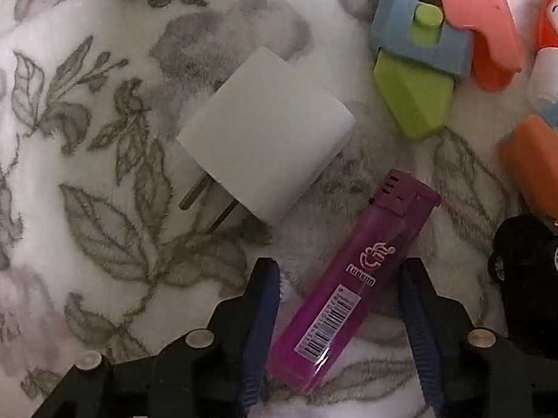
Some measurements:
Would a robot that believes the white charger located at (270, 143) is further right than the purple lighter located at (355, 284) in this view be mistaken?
Yes.
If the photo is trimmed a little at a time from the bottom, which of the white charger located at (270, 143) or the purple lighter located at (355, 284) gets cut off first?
The purple lighter.
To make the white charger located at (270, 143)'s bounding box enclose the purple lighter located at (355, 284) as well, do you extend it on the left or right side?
Right.
